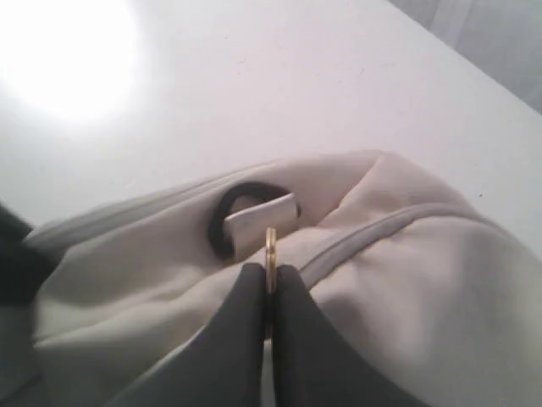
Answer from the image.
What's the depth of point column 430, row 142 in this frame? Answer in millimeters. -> 493mm
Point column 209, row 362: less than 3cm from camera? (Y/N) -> N
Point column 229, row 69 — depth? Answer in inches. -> 22.6in
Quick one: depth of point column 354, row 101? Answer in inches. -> 21.2in
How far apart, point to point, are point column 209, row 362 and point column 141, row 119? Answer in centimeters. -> 47.4cm
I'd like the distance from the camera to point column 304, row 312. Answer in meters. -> 0.090m
